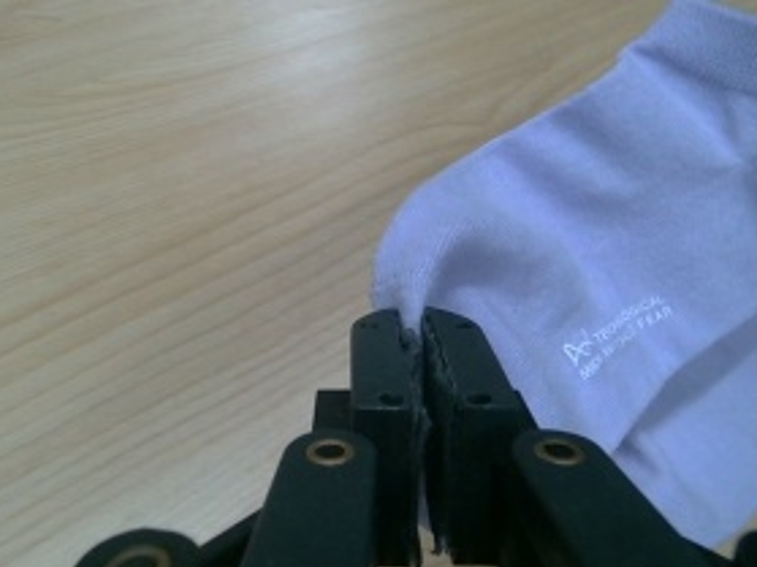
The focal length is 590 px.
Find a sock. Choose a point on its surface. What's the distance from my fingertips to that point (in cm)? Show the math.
Where the fingertips would meet: pixel (400, 365), depth ≈ 11.4 cm
Sock: pixel (704, 185), depth ≈ 16.0 cm
Forward = object depth − fingertip depth = 16.0 − 11.4 = 4.6 cm
Right of the fingertips ≈ 8.7 cm
Down from the fingertips ≈ -4.6 cm
Distance = √(forward² + right² + down²) = √(4.6² + 8.7² + (-4.6)²) = 10.9 cm
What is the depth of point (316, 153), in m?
0.252
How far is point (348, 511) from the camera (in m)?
0.061
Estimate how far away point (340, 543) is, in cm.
5.7
